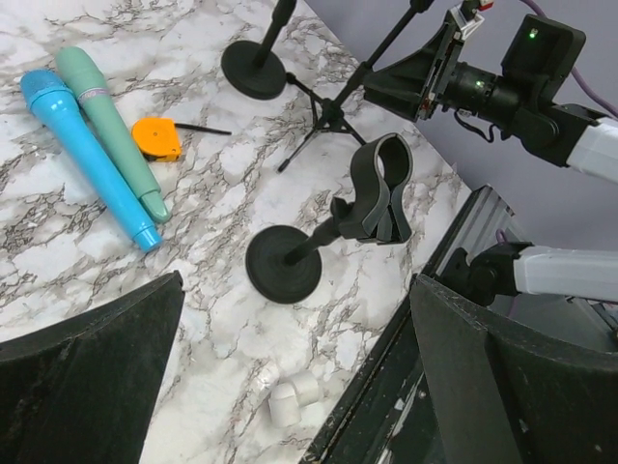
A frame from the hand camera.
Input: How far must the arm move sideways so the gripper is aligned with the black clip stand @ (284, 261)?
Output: 3.0 centimeters to the left
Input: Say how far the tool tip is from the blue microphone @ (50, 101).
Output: 42.0 centimeters
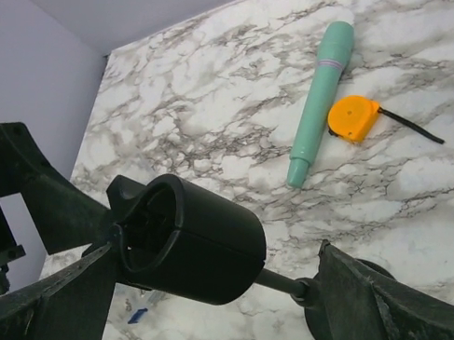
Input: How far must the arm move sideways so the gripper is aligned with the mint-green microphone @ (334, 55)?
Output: 14.5 centimeters to the right
